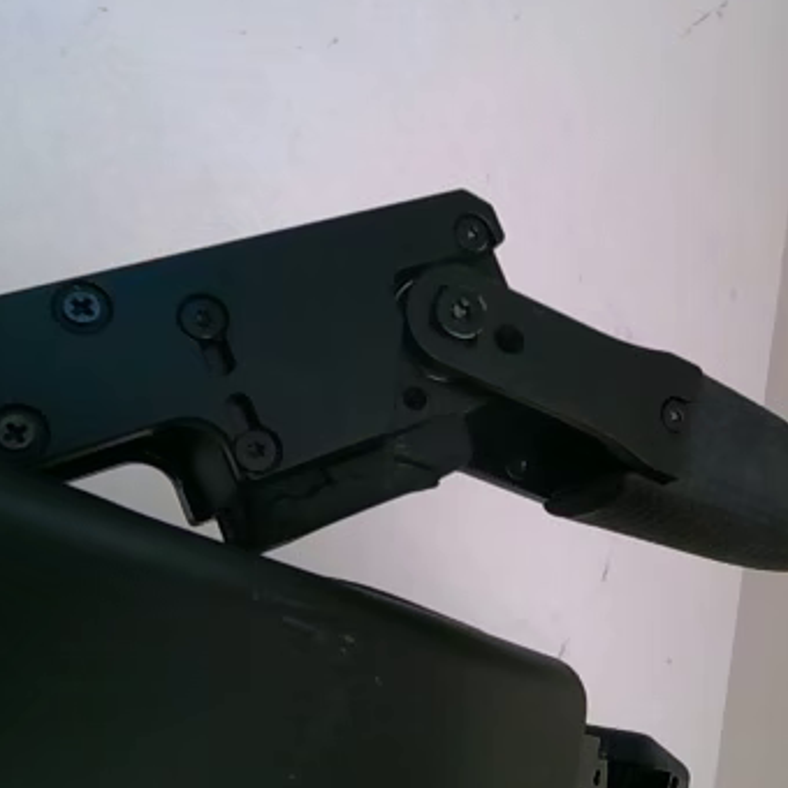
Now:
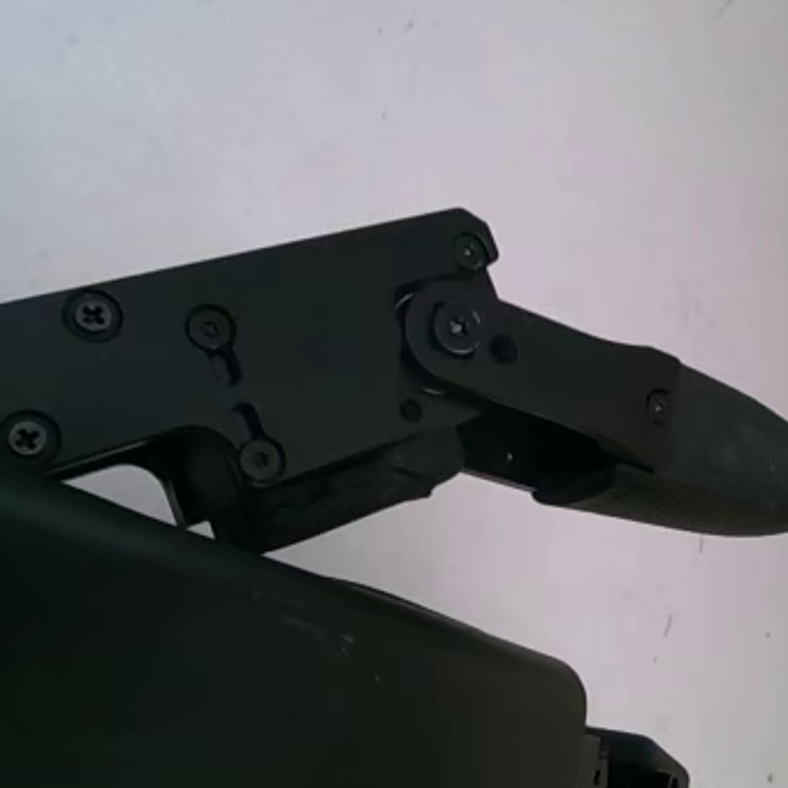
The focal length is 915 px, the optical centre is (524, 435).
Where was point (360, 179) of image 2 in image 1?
[258, 186]
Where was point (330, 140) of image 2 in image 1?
[227, 145]
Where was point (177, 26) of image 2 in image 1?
[62, 28]
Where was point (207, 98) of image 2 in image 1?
[91, 103]
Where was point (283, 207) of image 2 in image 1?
[170, 215]
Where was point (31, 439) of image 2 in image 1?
on the gripper
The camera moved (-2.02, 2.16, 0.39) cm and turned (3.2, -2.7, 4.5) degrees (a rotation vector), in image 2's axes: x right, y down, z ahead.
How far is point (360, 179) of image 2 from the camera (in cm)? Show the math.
Same point in image 1: (258, 186)
Lens distortion: small
Corrected for the turn = (258, 186) rotated by (-3.2, 2.7, -4.5) degrees = (291, 262)
Parallax in y = 262 - 179 = 83 px
Pixels from centre = 262 - 435 = -173 px
Depth = (focal length * move down - pixels from centre * move ahead) / parallax = (915 * 2.16 - (-173) * 0.39) / 83 = (1976.4 - (-67.47)) / 83 = 2043.87 / 83 = 24.6 cm
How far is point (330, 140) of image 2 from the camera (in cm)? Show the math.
Same point in image 1: (227, 145)
Lens distortion: small
Corrected for the turn = (227, 145) rotated by (-3.2, 2.7, -4.5) degrees = (259, 226)
Parallax in y = 226 - 140 = 86 px
Pixels from centre = 226 - 435 = -209 px
Depth = (focal length * move down - pixels from centre * move ahead) / parallax = (915 * 2.16 - (-209) * 0.39) / 86 = (1976.4 - (-81.51)) / 86 = 2057.91 / 86 = 23.9 cm
